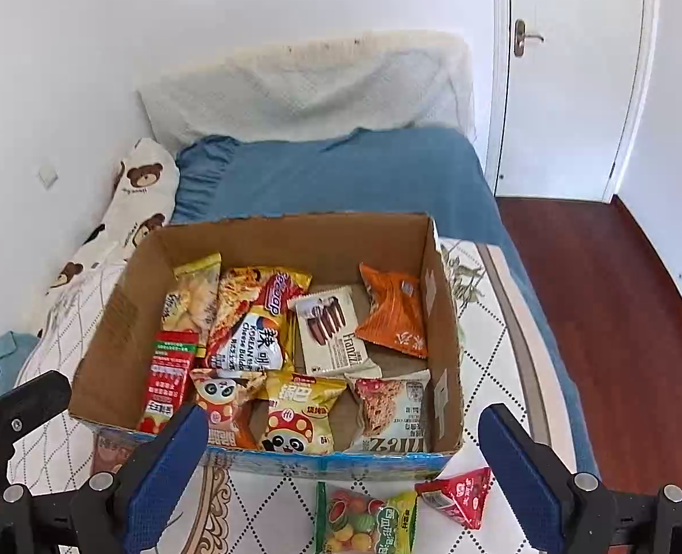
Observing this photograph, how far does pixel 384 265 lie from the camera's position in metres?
0.422

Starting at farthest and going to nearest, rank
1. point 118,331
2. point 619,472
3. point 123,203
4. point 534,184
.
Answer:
1. point 534,184
2. point 123,203
3. point 619,472
4. point 118,331

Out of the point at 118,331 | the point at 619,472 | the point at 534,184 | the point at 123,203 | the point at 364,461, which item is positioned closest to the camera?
the point at 364,461

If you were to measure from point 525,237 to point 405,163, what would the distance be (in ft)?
2.597

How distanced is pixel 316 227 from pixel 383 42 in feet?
4.074

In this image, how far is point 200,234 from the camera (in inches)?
15.88

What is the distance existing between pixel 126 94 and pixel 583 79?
217.6 centimetres

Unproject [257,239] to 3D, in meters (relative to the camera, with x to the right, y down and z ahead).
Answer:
(-0.098, -0.044, 0.409)

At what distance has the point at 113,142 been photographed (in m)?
1.230

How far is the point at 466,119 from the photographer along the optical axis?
1.387 metres

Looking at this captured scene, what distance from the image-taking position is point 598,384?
1.006 metres

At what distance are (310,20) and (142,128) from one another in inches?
36.39

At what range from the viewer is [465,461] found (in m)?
0.272

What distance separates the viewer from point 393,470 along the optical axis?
0.784 ft

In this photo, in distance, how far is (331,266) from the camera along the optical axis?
43.1cm

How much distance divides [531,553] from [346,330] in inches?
11.27

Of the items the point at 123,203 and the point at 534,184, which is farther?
the point at 534,184

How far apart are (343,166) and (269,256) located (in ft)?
2.973

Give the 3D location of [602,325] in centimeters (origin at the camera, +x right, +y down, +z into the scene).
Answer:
(109.1, 17.8, 116.8)

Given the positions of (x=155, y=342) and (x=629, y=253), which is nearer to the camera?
(x=155, y=342)

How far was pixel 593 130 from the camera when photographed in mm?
1413

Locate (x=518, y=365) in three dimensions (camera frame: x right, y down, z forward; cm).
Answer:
(18.8, 9.0, 33.0)

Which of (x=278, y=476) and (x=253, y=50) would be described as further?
(x=253, y=50)
